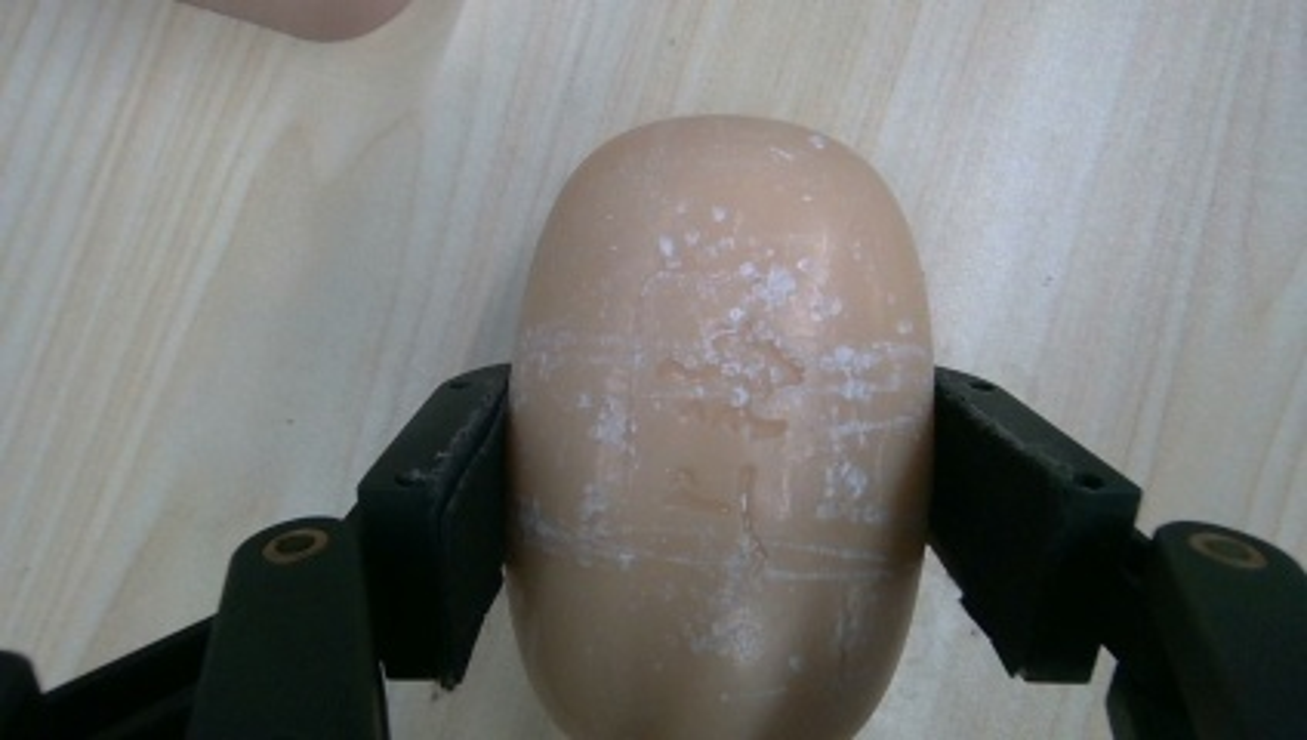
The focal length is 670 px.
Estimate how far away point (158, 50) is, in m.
0.133
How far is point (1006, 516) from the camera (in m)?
0.075
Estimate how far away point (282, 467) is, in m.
0.129
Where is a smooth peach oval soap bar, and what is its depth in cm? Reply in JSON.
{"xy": [722, 365], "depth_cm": 7.4}
